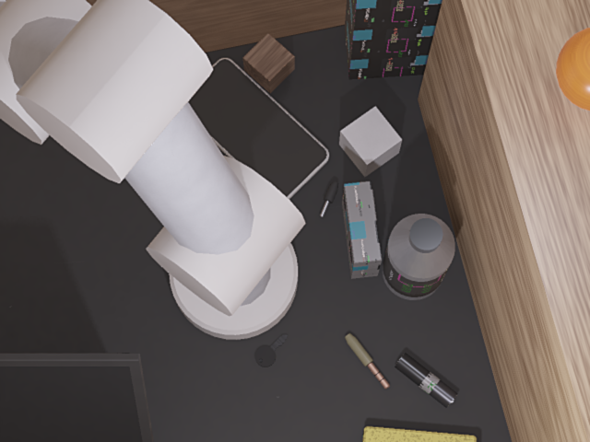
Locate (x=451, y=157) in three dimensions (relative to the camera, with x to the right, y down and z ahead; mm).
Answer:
(150, -62, 1312)

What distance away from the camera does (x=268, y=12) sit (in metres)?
2.082

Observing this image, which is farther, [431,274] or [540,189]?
[431,274]

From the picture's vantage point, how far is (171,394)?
135.2 cm

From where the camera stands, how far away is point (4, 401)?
1215 mm

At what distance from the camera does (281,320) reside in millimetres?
1370

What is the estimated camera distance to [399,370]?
134.6 cm

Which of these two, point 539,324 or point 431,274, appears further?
point 431,274

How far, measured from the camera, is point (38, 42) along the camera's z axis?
1033 millimetres

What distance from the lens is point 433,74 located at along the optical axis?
4.276 ft

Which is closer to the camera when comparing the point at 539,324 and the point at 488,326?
the point at 539,324

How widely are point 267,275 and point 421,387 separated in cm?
18.9

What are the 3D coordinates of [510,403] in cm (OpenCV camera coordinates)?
(20.5, 17.4, 130.1)

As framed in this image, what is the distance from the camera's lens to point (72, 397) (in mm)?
1210

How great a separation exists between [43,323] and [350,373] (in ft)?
1.023

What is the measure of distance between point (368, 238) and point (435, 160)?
141 mm

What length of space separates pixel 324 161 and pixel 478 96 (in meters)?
0.308
